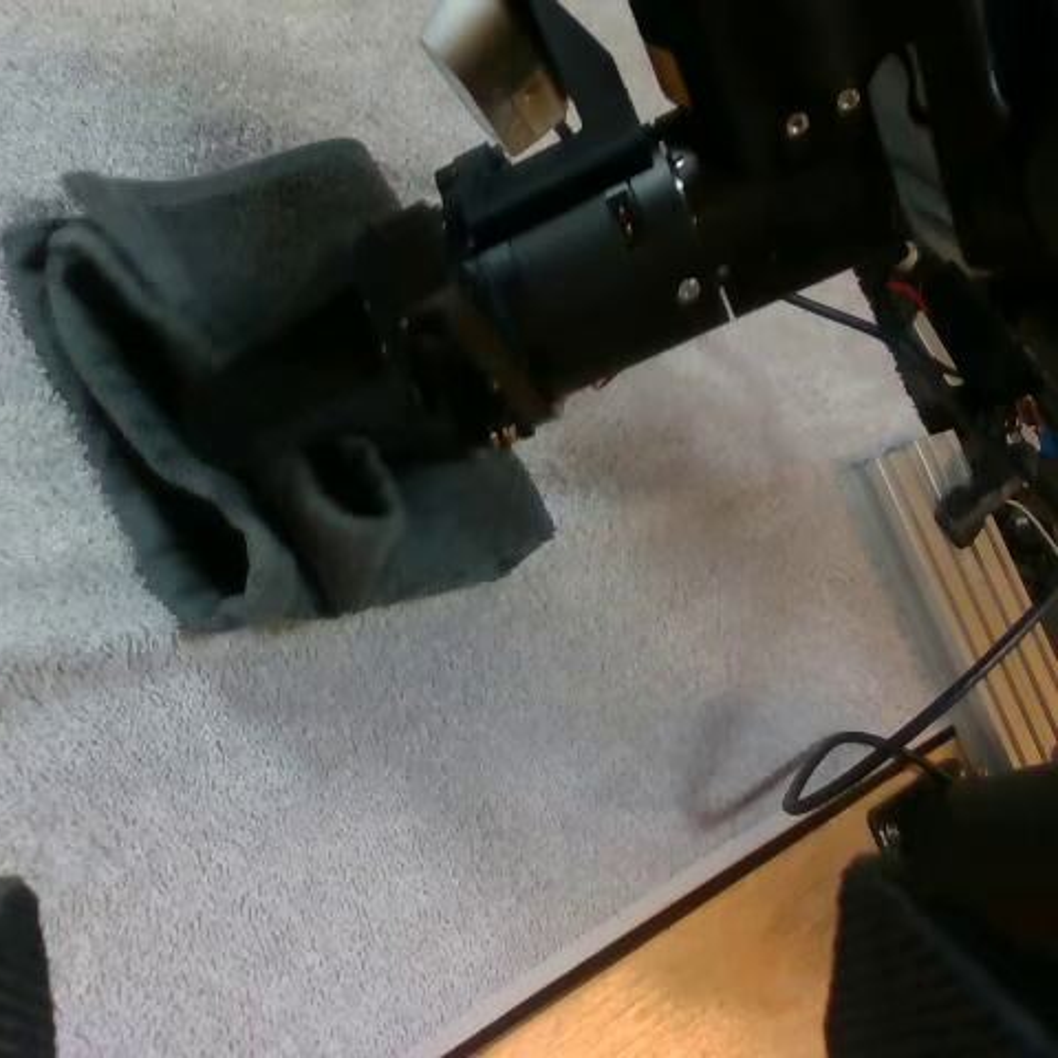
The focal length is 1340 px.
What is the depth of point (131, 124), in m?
0.444
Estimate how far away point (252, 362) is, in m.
0.370
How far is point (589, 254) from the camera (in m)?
0.319
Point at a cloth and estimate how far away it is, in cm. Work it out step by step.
Location: (148, 296)
Edge pixels: (174, 181), (375, 605)
Apparent size = √((375 − 174)² + (605 − 181)²) = 469 px
Real size ≈ 15.3 cm
Depth = focal length × real size ÷ apparent size = 1340 × 15.3 ÷ 469 = 43.7 cm
